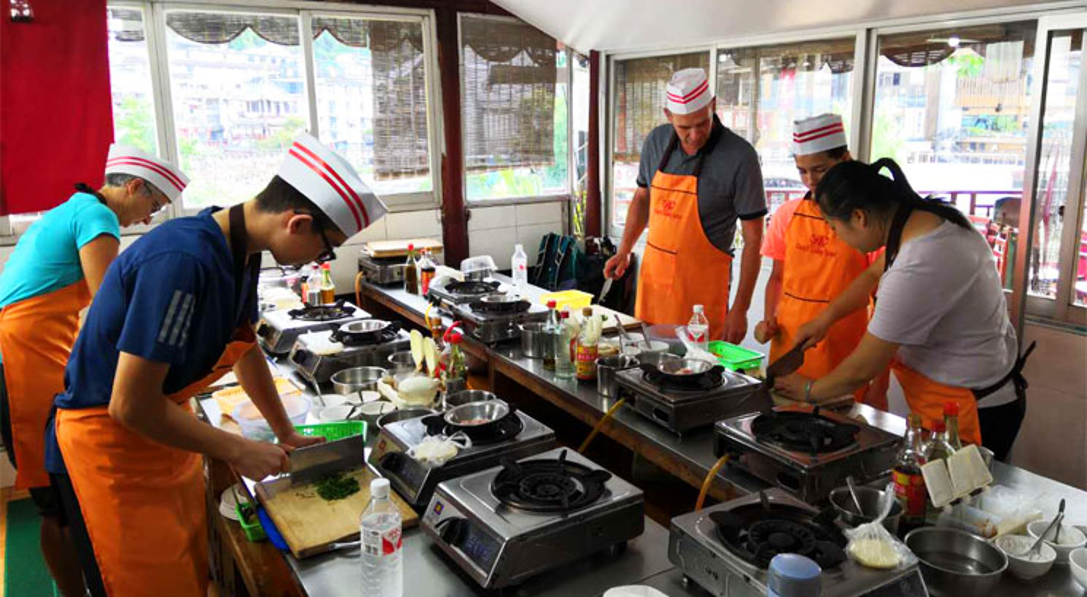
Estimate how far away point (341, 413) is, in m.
2.346
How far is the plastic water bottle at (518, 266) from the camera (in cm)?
495.7
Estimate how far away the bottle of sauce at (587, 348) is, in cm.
260.9
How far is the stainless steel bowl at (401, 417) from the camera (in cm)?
226.6
